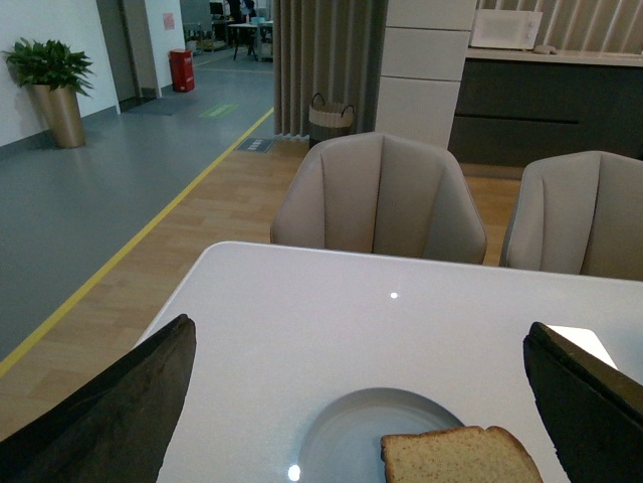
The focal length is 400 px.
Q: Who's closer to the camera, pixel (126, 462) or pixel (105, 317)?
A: pixel (126, 462)
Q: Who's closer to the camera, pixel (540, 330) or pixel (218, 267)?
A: pixel (540, 330)
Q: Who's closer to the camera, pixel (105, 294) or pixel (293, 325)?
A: pixel (293, 325)
